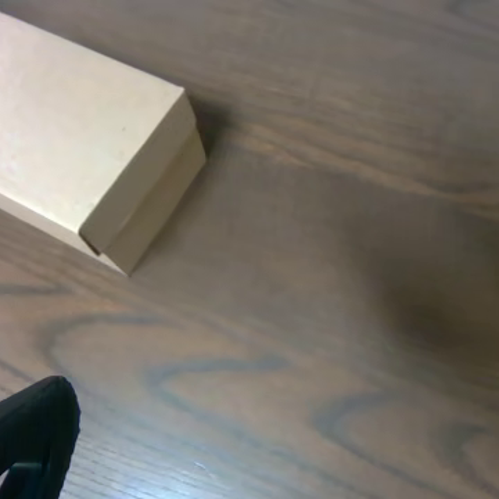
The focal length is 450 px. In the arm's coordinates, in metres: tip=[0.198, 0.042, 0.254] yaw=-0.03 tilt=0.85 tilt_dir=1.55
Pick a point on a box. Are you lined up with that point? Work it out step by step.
Box: at (54, 130)
Where the gripper would land, going straight down: (294, 437)
Gap right in the picture ≈ -0.170 m
Gap up in the picture ≈ 0.197 m
Picture right, in the arm's axes = (cos(yaw), sin(yaw)) = (cos(-0.03), sin(-0.03)) = (1.000, -0.030)
Picture up, in the arm's axes = (-sin(yaw), cos(yaw)) = (0.030, 1.000)
Move = gap right × picture right + gap up × picture up = -0.170 × (1.000, -0.030) + 0.197 × (0.030, 1.000) = (-0.164, 0.202) m
Target = tip + move = (0.198, 0.042) + (-0.164, 0.202) = (0.034, 0.244) m
Length of the move = √((-0.164)² + 0.202²) = 0.260 m
Lined up (within 0.02 m)? 0.260 ≥ 0.02, so no
